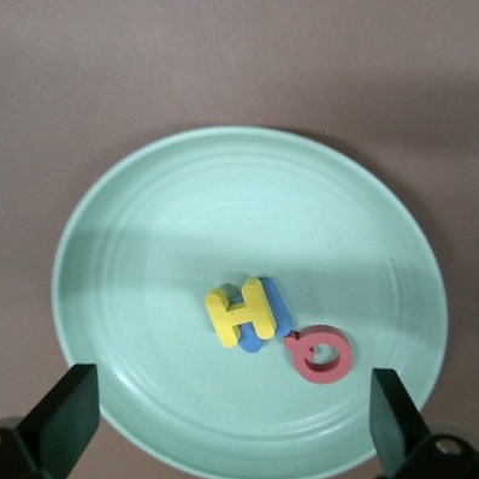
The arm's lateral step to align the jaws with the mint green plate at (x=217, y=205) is 1.4 centimeters to the left.
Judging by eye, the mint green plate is 23.9 centimeters from the camera.
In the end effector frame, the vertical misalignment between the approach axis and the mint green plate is 6.1 centimeters up.
